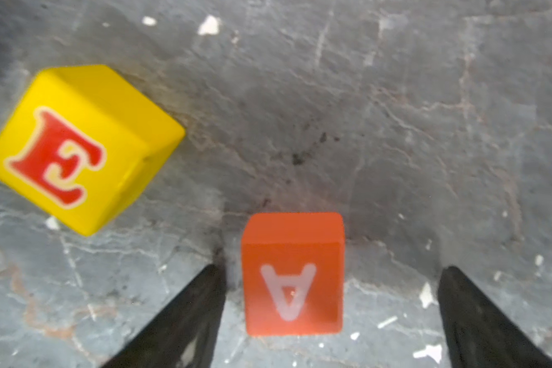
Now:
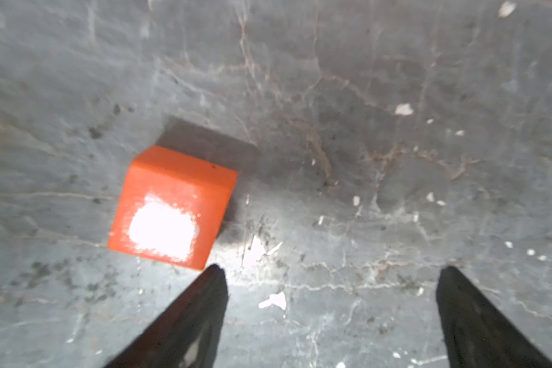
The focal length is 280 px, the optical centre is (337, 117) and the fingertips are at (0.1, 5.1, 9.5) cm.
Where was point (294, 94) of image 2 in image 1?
[503, 140]
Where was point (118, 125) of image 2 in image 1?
[321, 153]
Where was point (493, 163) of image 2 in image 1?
out of view
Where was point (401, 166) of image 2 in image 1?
out of view
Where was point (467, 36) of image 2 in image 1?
out of view
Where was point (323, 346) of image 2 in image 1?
out of view
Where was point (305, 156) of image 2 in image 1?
[498, 207]
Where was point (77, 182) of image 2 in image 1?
[269, 206]
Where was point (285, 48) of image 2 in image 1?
[505, 90]
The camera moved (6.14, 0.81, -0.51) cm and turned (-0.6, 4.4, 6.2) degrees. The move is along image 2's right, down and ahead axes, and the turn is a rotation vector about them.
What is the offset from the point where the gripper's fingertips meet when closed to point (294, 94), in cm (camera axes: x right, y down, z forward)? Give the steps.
Same point in image 1: (503, 140)
Lens distortion: small
Corrected for the turn = (503, 140) rotated by (0.6, -4.4, -6.2) degrees = (476, 120)
Disparity in x = 476 - 294 = 182 px
Pixels from centre = 476 - 337 = 139 px
Depth = (focal length * move right - pixels from centre * move ahead) / disparity = (280 * 6.14 - 139 * (-0.51)) / 182 = (1719.2 - (-70.89)) / 182 = 1790.09 / 182 = 9.8 cm
Right of the camera = (x - centre x) * depth / focal length = (294 - 337) * 9.8 / 280 = -1.5 cm
Down from the camera = (y - centre y) * depth / focal length = (94 - 117) * 9.8 / 280 = -0.8 cm
From the fingertips = (right, down, depth) - fingertips = (-1.5, -0.8, 9.8) - (0.1, 5.1, 9.5) = (-1.6, -5.9, 0.3) cm
Would the fingertips close on that exact spot? no
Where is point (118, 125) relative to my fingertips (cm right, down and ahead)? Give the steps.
Same point in image 1: (321, 153)
Lens distortion: small
Corrected for the turn = (321, 153) rotated by (0.6, -4.4, -6.2) degrees = (303, 153)
Disparity in x = 303 - 118 = 185 px
Pixels from centre = 303 - 337 = -34 px
Depth = (focal length * move right - pixels from centre * move ahead) / disparity = (280 * 6.14 - (-34) * (-0.51)) / 185 = (1719.2 - 17.34) / 185 = 1701.86 / 185 = 9.2 cm
Right of the camera = (x - centre x) * depth / focal length = (118 - 337) * 9.2 / 280 = -7.2 cm
Down from the camera = (y - centre y) * depth / focal length = (125 - 117) * 9.2 / 280 = 0.3 cm
From the fingertips = (right, down, depth) - fingertips = (-7.2, 0.3, 9.2) - (0.1, 5.1, 9.5) = (-7.3, -4.8, -0.3) cm
Would the fingertips close on that exact spot? no
